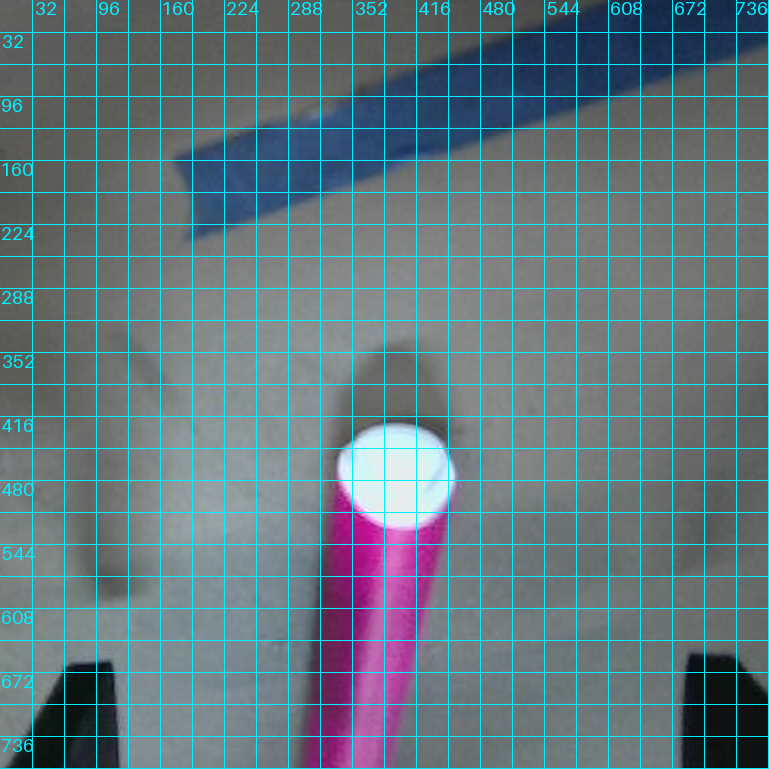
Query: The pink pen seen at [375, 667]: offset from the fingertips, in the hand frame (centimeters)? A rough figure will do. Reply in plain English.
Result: Your fingertips get to the pink pen seen at [375, 667] if you move the hand 0 cm to the left, 1 cm up and 2 cm back.
